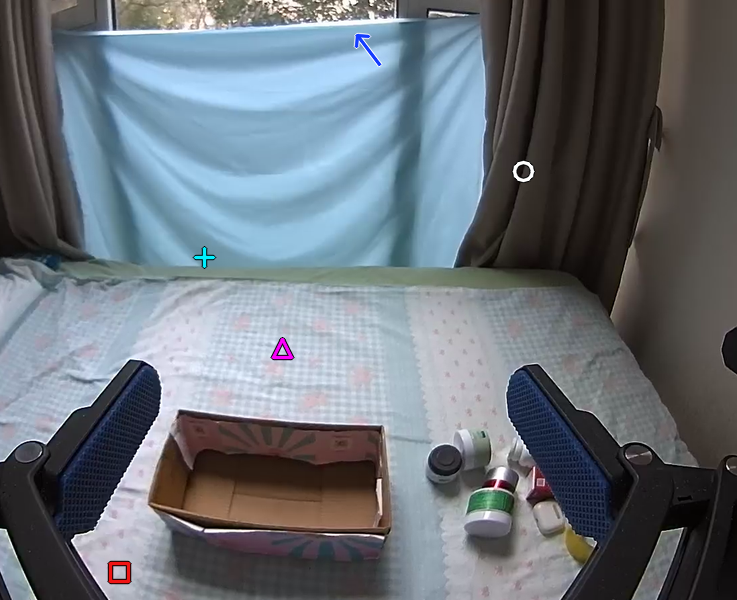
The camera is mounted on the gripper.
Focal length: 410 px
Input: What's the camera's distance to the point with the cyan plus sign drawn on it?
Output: 127.3 cm.
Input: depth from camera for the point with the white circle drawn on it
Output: 91.3 cm.
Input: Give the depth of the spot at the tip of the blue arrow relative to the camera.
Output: 90.8 cm.
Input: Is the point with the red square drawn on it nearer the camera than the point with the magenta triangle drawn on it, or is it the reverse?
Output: The point with the red square drawn on it.
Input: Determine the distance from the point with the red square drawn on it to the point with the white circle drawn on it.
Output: 112.5 cm.
